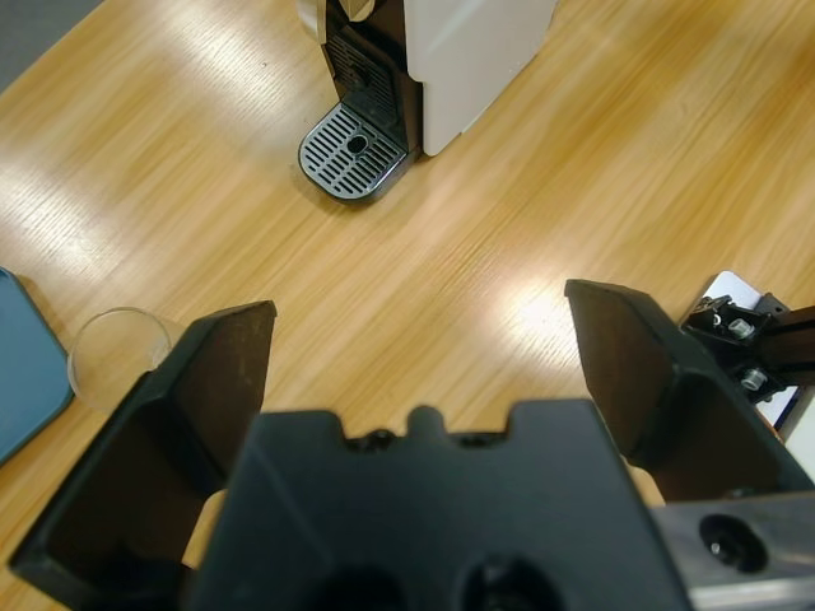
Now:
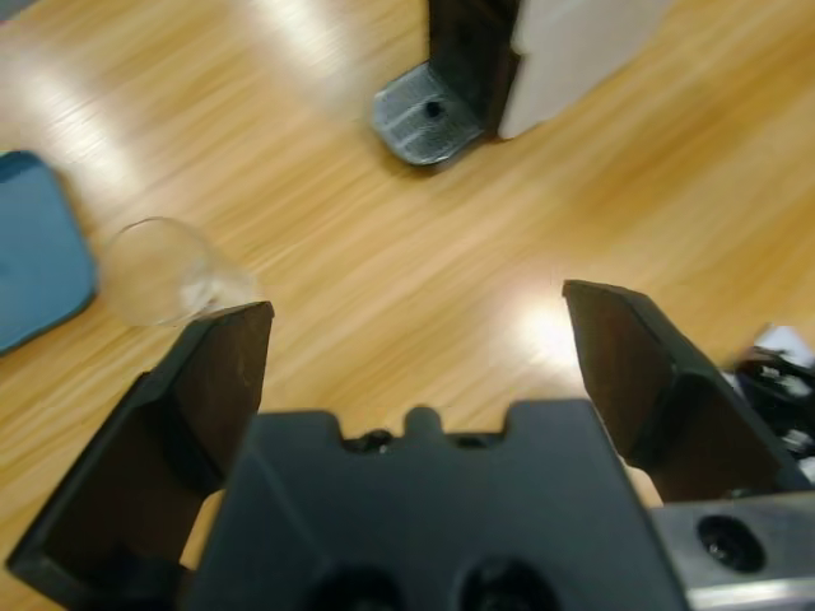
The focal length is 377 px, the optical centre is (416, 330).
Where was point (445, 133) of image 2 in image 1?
[371, 164]
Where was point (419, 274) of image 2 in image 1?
[377, 300]
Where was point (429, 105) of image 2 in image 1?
[351, 141]
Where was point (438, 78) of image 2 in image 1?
[353, 116]
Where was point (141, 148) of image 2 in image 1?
[93, 239]
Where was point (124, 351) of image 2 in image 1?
hidden
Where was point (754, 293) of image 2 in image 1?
[695, 248]
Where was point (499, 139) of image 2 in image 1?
[425, 158]
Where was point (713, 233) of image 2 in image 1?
[645, 200]
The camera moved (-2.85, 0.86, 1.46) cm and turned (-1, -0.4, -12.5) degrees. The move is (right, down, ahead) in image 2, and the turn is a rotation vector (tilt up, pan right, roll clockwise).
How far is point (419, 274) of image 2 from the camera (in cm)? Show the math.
In image 1: (377, 300)
Lens distortion: small
Without the rotation = (377, 300) rotated by (1, 0.4, 12.5) degrees = (388, 286)
Disparity in x = 388 - 419 = -31 px
Pixels from centre = 388 - 416 = -28 px
Depth = (focal length * move right - pixels from centre * move ahead) / disparity = (377 * (-2.85) - (-28) * 1.46) / (-31) = (-1074.45 - (-40.88)) / (-31) = -1033.57 / (-31) = 33.3 cm
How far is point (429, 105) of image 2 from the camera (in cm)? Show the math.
In image 1: (351, 141)
Lens distortion: small
Without the rotation = (351, 141) rotated by (1, 0.4, 12.5) degrees = (397, 123)
Disparity in x = 397 - 429 = -32 px
Pixels from centre = 397 - 416 = -19 px
Depth = (focal length * move right - pixels from centre * move ahead) / disparity = (377 * (-2.85) - (-19) * 1.46) / (-32) = (-1074.45 - (-27.74)) / (-32) = -1046.71 / (-32) = 32.7 cm
